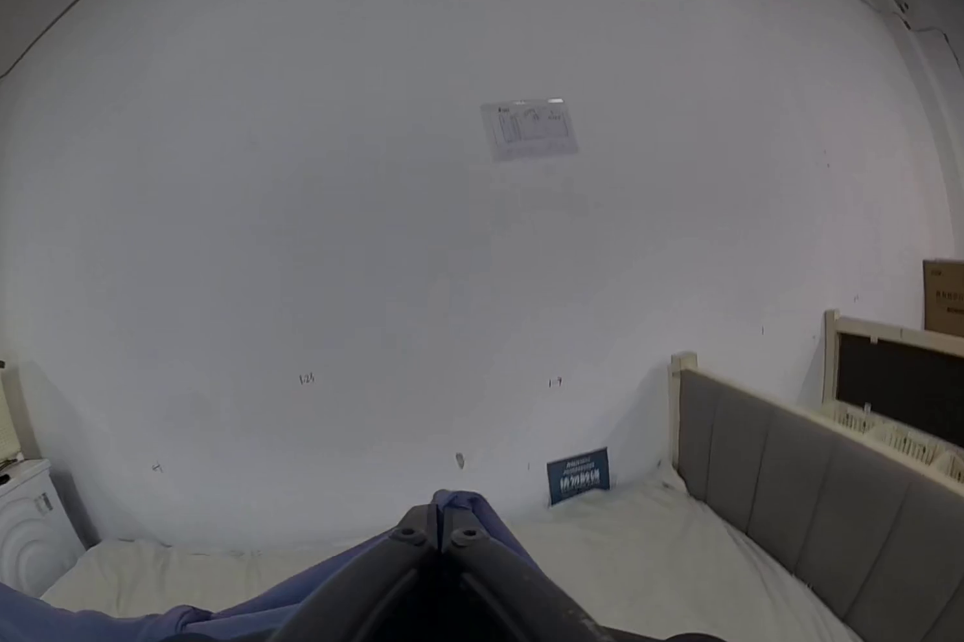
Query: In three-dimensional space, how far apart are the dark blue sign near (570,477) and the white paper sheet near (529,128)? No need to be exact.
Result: 36 in
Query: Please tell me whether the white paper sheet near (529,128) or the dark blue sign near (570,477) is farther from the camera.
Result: The dark blue sign is the farther one.
